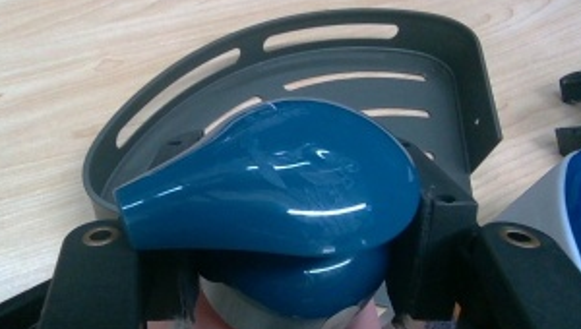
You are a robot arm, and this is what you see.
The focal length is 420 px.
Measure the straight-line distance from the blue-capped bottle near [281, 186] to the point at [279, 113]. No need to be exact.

17 millimeters.

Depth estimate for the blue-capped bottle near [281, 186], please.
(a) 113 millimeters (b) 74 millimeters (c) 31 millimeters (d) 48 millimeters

b

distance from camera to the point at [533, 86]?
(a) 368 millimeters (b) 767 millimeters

a

